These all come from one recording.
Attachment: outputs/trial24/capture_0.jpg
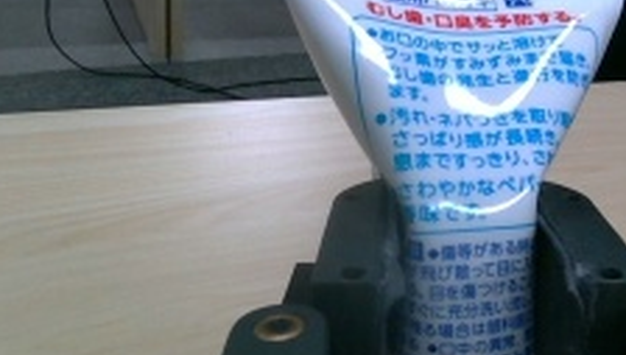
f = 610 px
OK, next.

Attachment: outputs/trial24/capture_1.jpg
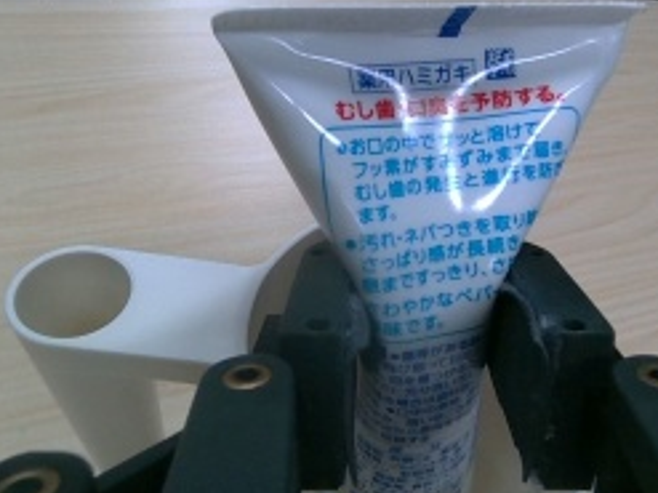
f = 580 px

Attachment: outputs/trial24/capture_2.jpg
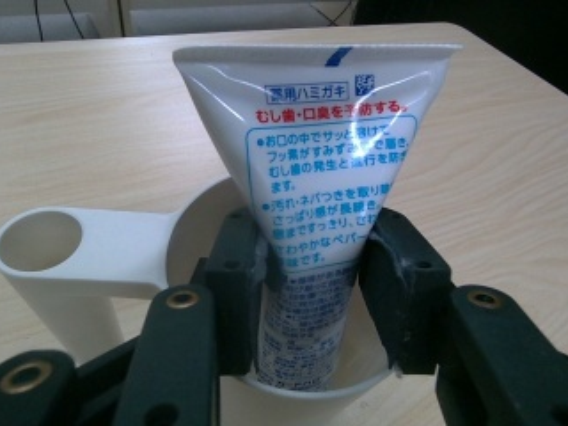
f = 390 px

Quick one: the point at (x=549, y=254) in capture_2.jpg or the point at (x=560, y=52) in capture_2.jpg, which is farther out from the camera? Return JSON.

{"estimate": "point at (x=560, y=52) in capture_2.jpg"}

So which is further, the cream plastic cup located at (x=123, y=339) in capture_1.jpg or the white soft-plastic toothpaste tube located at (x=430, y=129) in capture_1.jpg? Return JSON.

{"estimate": "cream plastic cup"}

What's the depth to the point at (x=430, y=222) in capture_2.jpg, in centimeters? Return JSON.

{"estimate_cm": 26.9}

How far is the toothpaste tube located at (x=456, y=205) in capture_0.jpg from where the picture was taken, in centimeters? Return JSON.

{"estimate_cm": 8.6}

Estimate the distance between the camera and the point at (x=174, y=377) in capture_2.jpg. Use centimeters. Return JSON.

{"estimate_cm": 5.3}

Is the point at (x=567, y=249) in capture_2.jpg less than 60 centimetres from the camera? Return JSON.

{"estimate": true}

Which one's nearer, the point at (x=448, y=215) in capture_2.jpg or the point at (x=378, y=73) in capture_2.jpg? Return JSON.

{"estimate": "point at (x=378, y=73) in capture_2.jpg"}

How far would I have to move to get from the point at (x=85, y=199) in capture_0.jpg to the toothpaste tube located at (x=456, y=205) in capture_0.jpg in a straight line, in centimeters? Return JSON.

{"estimate_cm": 31.5}

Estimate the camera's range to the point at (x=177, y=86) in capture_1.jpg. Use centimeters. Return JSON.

{"estimate_cm": 31.8}

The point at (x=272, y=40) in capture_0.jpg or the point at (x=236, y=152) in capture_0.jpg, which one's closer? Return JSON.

{"estimate": "point at (x=236, y=152) in capture_0.jpg"}

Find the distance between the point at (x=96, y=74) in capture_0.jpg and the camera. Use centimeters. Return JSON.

{"estimate_cm": 145.3}

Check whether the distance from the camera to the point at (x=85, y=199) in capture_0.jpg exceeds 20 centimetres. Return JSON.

{"estimate": true}

